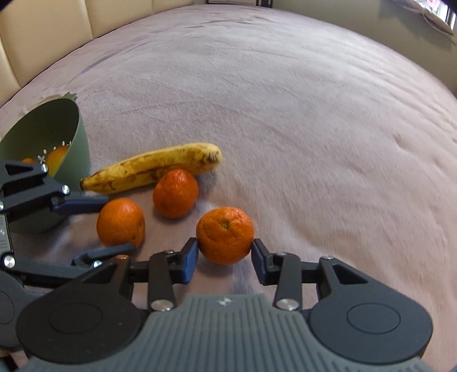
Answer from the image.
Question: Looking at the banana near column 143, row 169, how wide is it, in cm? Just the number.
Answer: 3.4

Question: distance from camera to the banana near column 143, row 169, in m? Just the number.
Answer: 0.216

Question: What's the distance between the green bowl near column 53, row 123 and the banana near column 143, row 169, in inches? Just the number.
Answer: 7.9

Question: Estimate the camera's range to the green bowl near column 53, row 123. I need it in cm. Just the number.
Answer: 24.1

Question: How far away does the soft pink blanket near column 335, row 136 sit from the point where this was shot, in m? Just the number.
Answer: 0.272

